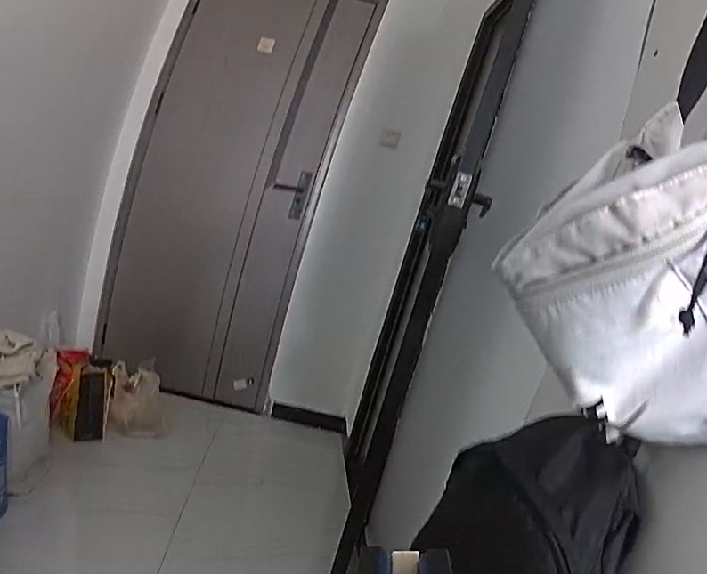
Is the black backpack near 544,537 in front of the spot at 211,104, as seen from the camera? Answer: yes
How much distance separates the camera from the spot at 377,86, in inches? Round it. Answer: 91 in
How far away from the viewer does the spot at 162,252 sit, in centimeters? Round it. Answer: 235 cm
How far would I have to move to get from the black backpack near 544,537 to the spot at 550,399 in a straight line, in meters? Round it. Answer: 0.33 m
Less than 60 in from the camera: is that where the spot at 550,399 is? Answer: yes
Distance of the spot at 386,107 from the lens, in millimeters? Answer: 2318 mm
